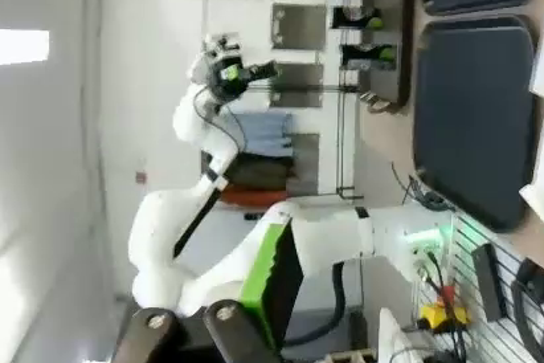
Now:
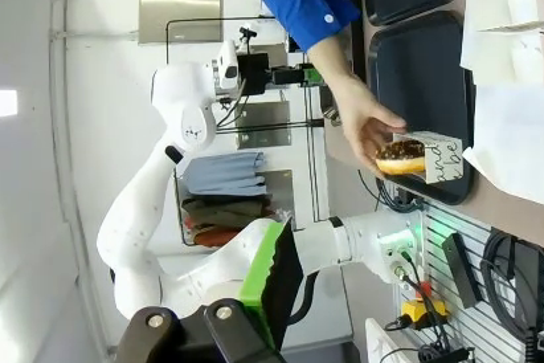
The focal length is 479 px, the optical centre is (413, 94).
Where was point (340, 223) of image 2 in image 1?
[366, 214]
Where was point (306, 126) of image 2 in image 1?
[338, 91]
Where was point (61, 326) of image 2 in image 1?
[70, 269]
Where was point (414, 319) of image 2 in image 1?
[433, 325]
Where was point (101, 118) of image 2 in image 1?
[131, 64]
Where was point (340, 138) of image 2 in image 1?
[375, 127]
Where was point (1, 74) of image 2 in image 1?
[33, 14]
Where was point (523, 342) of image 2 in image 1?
out of view
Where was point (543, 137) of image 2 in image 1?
out of view
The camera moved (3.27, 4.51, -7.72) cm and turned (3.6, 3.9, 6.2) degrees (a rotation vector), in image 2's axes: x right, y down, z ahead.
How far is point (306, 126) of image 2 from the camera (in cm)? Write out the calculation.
Same point in image 1: (338, 91)
Lens distortion: small
Without the rotation = (338, 91) rotated by (-3.6, -3.9, -6.2) degrees = (306, 131)
Shift in y = 131 - 126 = 5 px, too small to triangulate
Depth: about 483.9 cm
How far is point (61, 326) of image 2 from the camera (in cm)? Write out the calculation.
Same point in image 1: (70, 269)
Lens distortion: too large to triangulate
Depth: about 304.5 cm
